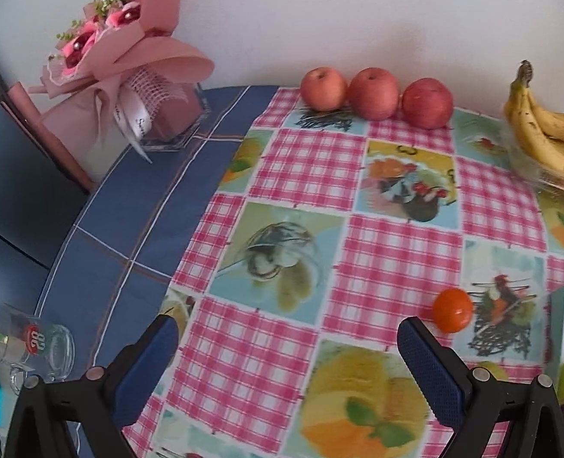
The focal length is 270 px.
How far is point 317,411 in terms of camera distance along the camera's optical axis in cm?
18.2

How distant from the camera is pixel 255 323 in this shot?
0.770 feet

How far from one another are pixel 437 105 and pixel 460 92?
0.369 ft

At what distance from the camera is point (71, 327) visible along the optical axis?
10.75 inches

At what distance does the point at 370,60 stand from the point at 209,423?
0.52 meters

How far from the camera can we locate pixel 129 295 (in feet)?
0.92

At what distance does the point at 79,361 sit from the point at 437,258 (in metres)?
0.45

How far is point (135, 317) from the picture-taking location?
0.26 m

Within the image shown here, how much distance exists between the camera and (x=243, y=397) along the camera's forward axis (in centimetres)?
20.0

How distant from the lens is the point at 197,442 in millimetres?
181

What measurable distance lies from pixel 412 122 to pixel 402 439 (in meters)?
0.37

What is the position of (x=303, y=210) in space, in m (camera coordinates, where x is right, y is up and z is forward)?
(0.023, 0.020, 0.286)

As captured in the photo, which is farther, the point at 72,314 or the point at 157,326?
the point at 72,314

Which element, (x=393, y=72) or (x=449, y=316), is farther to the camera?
(x=393, y=72)

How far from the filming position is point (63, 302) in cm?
29.9

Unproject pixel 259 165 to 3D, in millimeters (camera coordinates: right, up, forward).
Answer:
(-29, 82, 332)

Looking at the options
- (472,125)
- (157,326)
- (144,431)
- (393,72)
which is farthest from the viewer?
(393,72)

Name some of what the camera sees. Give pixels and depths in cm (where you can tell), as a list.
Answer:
- pink-wrapped bouquet (117,44): 19.6 cm
- clear tray (561,184)
